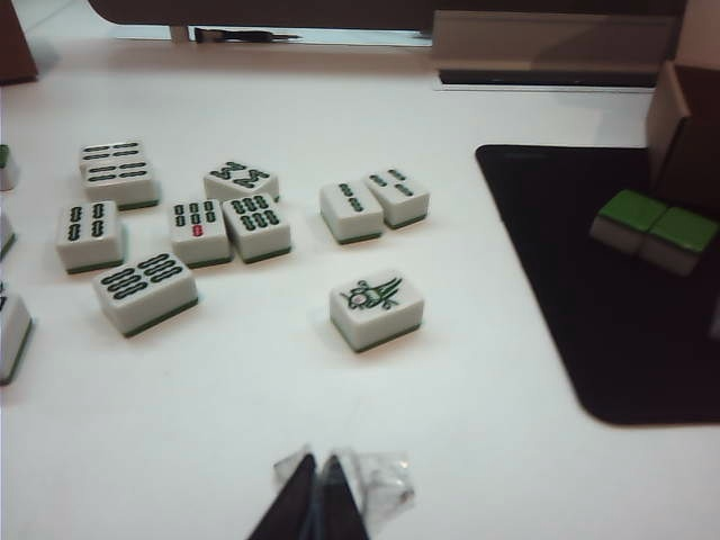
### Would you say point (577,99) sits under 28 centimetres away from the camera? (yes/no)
no

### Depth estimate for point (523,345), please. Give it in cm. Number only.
28.2

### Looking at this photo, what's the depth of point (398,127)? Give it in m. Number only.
0.493

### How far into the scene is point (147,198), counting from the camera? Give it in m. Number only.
0.365

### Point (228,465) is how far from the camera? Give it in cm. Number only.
22.2

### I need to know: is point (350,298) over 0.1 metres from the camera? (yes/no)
yes

